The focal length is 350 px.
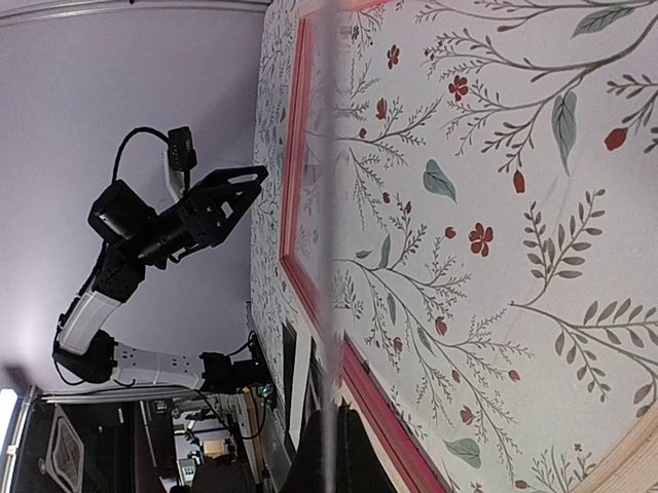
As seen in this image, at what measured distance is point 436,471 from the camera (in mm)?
197

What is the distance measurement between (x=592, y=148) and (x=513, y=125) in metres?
0.042

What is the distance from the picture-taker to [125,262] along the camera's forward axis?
16.37 inches

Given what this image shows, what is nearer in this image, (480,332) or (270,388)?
(480,332)

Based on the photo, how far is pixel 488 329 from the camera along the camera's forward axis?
16.0 cm

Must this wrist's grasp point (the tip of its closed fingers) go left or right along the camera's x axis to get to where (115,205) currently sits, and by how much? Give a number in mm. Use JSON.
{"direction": "left", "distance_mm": 264}

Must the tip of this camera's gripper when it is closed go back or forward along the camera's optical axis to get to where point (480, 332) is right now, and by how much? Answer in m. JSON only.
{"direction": "forward", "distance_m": 0.072}

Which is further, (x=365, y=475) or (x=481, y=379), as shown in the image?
(x=481, y=379)

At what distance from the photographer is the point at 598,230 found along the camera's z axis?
104 mm

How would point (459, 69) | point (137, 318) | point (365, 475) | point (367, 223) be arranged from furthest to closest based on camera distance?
point (137, 318) → point (367, 223) → point (459, 69) → point (365, 475)

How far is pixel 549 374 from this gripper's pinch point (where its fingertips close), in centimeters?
9.8

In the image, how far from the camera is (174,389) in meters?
0.929

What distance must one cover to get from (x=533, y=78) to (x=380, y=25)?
0.486 ft

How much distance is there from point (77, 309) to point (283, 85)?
471mm

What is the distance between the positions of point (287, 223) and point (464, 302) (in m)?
0.309

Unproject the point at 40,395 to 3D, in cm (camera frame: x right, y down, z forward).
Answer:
(-90.6, 47.2, 76.2)

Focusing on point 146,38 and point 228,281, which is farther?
point 228,281

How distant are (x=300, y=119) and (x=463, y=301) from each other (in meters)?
0.303

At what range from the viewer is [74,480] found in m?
2.544

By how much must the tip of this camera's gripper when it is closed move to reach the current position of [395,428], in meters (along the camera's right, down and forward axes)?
(0.048, 0.088, 0.147)

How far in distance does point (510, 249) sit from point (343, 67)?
0.743 feet

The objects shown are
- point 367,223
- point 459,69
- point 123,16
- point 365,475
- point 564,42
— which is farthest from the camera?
point 123,16

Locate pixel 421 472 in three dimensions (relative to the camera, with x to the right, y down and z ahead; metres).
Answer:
(0.063, 0.159, 0.203)

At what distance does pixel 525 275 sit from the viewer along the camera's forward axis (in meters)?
0.138

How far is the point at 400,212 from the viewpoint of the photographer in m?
0.228

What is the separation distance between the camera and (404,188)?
0.222m

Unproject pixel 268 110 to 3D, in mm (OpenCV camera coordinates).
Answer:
(-107, -231, 568)
